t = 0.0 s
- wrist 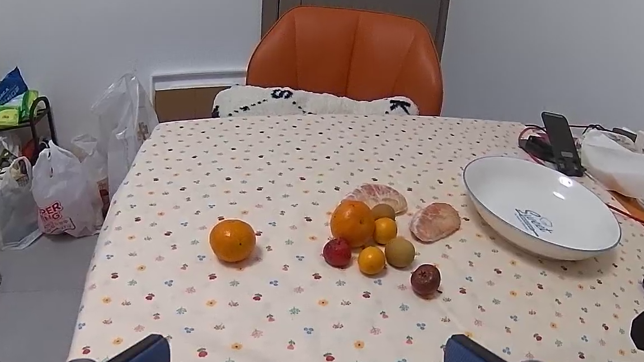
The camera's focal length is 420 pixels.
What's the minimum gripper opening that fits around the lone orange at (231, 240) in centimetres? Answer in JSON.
{"value_cm": 4.1}

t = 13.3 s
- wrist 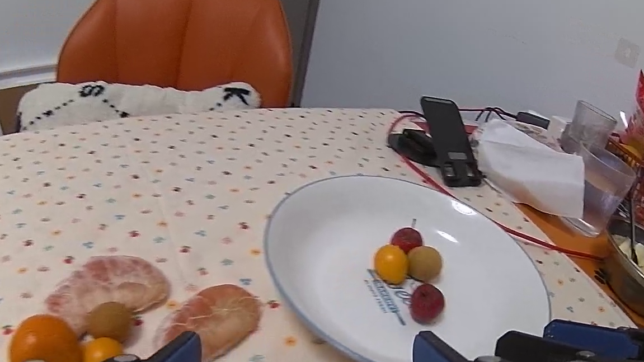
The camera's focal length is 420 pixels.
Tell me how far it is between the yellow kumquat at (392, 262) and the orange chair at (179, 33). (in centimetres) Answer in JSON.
{"value_cm": 69.2}

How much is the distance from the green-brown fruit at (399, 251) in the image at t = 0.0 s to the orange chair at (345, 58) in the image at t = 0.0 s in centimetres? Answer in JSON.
{"value_cm": 76.6}

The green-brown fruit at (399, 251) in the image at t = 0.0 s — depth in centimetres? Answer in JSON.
{"value_cm": 36.1}

